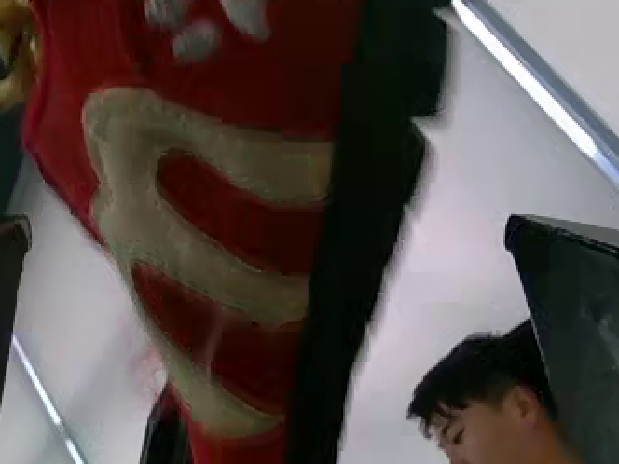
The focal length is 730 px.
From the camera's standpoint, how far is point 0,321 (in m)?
0.092

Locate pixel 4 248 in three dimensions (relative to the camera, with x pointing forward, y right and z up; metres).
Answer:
(0.096, -0.042, -0.002)

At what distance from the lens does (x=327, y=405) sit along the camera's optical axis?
0.102 m

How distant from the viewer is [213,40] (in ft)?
0.278

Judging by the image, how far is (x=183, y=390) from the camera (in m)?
0.106

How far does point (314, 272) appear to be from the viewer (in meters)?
0.091

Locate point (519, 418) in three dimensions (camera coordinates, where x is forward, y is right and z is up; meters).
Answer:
(1.056, 0.289, -0.259)

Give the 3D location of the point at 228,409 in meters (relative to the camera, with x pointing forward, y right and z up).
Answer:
(0.103, -0.012, -0.025)

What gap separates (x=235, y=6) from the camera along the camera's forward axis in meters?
0.083

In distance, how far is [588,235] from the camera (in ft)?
0.301

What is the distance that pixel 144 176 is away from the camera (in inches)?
3.65

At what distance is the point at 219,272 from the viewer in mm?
94
